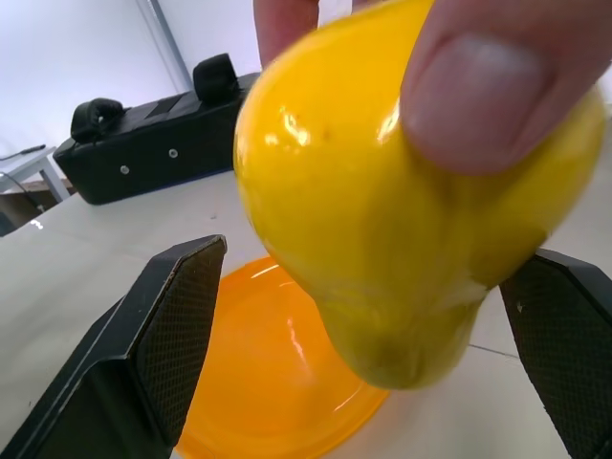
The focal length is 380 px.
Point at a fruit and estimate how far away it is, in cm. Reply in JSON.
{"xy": [349, 249], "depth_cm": 6.2}
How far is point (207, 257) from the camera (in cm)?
8.8
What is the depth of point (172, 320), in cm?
6.8
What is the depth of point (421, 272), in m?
0.064
